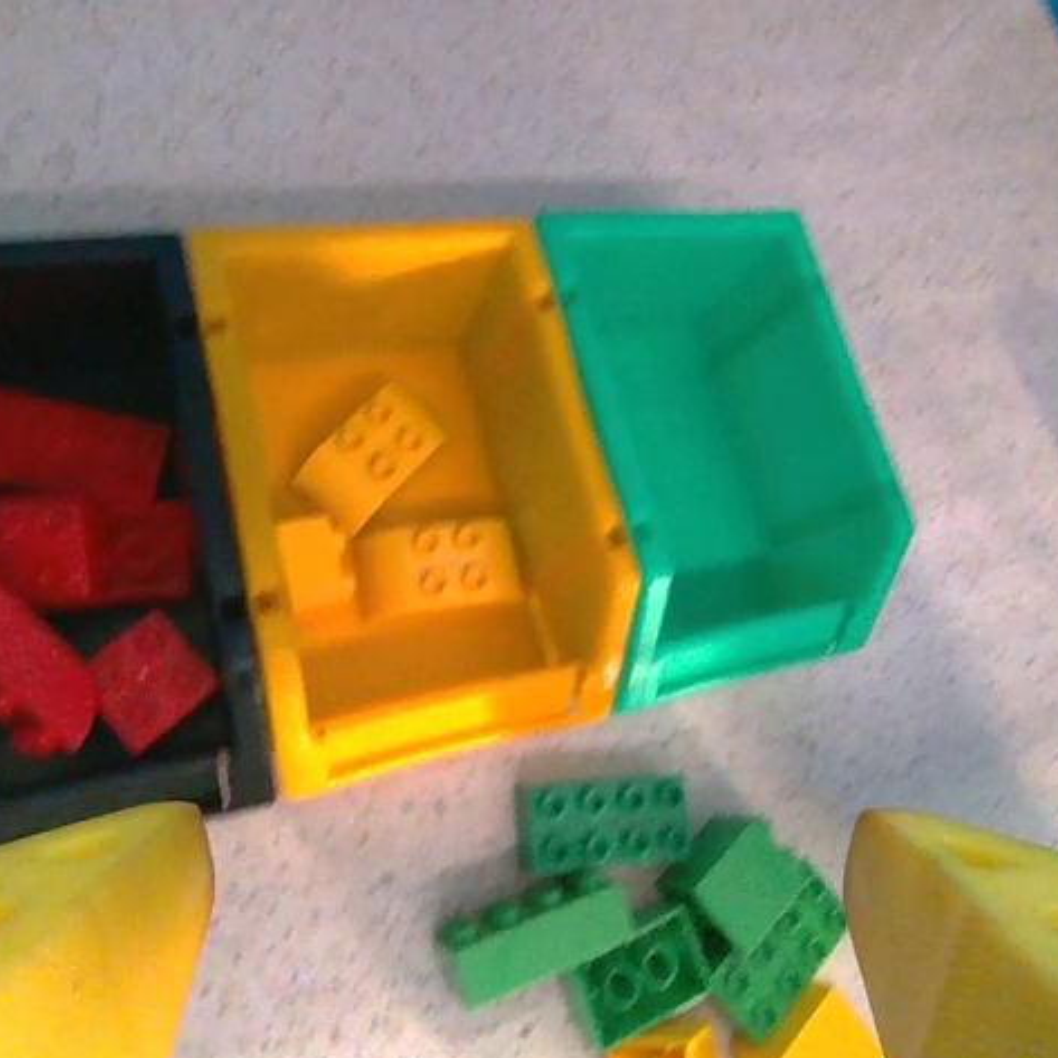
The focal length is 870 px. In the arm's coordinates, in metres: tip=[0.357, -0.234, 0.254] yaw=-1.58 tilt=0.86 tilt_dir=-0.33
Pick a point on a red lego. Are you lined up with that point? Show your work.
Red lego: pixel (153, 681)
Going straight down, the gripper lands at: (302, 837)
Offset right in the image ≈ -0.053 m
Offset up in the image ≈ 0.046 m
Image right, in the arm's axes = (cos(yaw), sin(yaw)) = (cos(-1.58), sin(-1.58)) = (-0.009, -1.000)
Image up, in the arm's axes = (-sin(yaw), cos(yaw)) = (1.000, -0.009)
Move = offset right · image right + offset up · image up = -0.053 · (-0.009, -1.000) + 0.046 · (1.000, -0.009) = (0.046, 0.053) m
New position = tip + move = (0.357, -0.234) + (0.046, 0.053) = (0.403, -0.181) m
Length of the move = √(0.046² + 0.053²) = 0.070 m
Lined up (within 0.02 m)? 0.070 ≥ 0.02, so no
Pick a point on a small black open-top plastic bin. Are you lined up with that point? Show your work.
Small black open-top plastic bin: pixel (83, 323)
Going straight down, the gripper lands at: (302, 837)
Offset right in the image ≈ -0.091 m
Offset up in the image ≈ 0.164 m
Image right, in the arm's axes = (cos(yaw), sin(yaw)) = (cos(-1.58), sin(-1.58)) = (-0.009, -1.000)
Image up, in the arm's axes = (-sin(yaw), cos(yaw)) = (1.000, -0.009)
Move = offset right · image right + offset up · image up = -0.091 · (-0.009, -1.000) + 0.164 · (1.000, -0.009) = (0.165, 0.090) m
New position = tip + move = (0.357, -0.234) + (0.165, 0.090) = (0.522, -0.144) m
Length of the move = √(0.165² + 0.090²) = 0.188 m
Lined up (within 0.02 m)? 0.188 ≥ 0.02, so no
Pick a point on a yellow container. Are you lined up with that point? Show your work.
Yellow container: pixel (403, 347)
Going straight down, the gripper lands at: (302, 837)
Offset right in the image ≈ 0.025 m
Offset up in the image ≈ 0.195 m
Image right, in the arm's axes = (cos(yaw), sin(yaw)) = (cos(-1.58), sin(-1.58)) = (-0.009, -1.000)
Image up, in the arm's axes = (-sin(yaw), cos(yaw)) = (1.000, -0.009)
Move = offset right · image right + offset up · image up = 0.025 · (-0.009, -1.000) + 0.195 · (1.000, -0.009) = (0.195, -0.027) m
New position = tip + move = (0.357, -0.234) + (0.195, -0.027) = (0.552, -0.261) m
Length of the move = √(0.195² + (-0.027)²) = 0.197 m
Lined up (within 0.02 m)? 0.197 ≥ 0.02, so no
